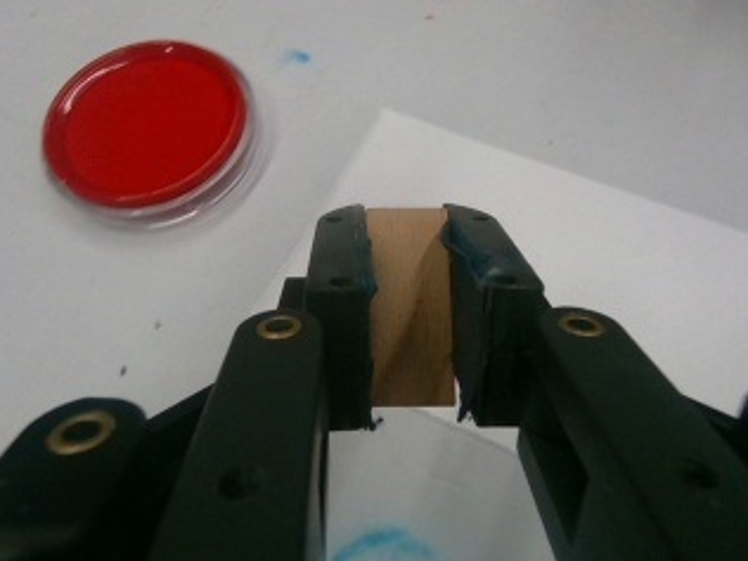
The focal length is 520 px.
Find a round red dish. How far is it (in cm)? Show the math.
Position in the image: (150, 126)
Opposite edges: (43, 127), (247, 127)
Size in pixels = 247 - 43 = 204 px
True size: about 7.7 cm
Distance = focal length * true size / size in pixels = 520 * 7.7 / 204 = 19.6 cm
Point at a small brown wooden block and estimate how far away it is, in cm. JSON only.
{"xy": [410, 304], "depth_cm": 10.3}
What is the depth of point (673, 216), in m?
0.180
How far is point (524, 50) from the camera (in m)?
0.213
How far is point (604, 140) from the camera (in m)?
0.194
